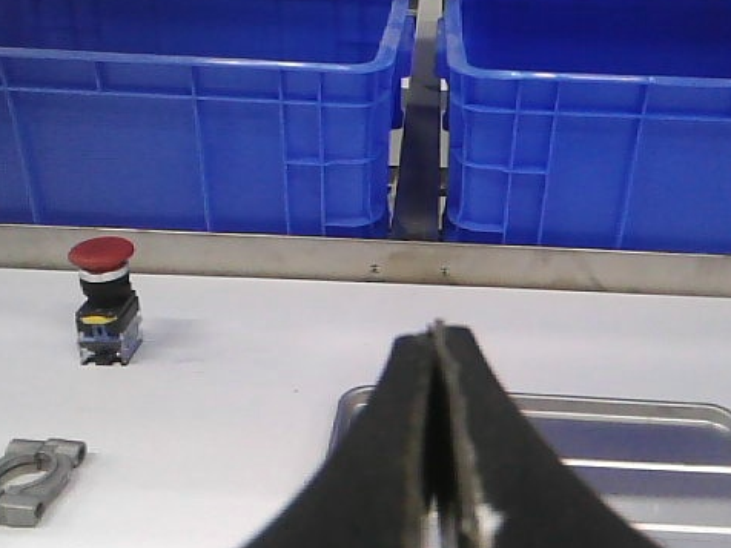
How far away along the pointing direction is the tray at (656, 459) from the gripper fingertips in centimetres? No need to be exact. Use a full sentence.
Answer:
Measured along the approach axis, the fingertips are short of the tray at (656, 459) by 24 cm.
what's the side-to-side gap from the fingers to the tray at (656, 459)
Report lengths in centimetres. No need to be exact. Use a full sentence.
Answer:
To be in line with the tray at (656, 459), the fingertips should slide 12 cm right.
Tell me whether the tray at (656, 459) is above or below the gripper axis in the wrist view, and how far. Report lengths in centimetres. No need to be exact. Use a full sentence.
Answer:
In the wrist view, the vertical jog that puts the tool tip in line with the tray at (656, 459) is 22 cm down.
